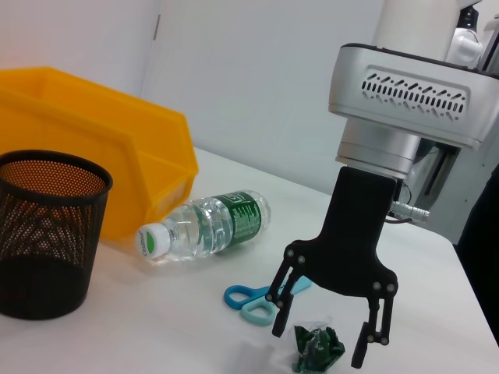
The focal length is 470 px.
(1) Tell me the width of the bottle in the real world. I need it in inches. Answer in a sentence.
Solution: The true width of the bottle is 2.3 inches.
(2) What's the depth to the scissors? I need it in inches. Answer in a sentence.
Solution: The distance from the camera to the scissors is 17.6 inches.
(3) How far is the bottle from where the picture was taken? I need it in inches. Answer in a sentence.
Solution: The camera depth at the bottle is 18.7 inches.
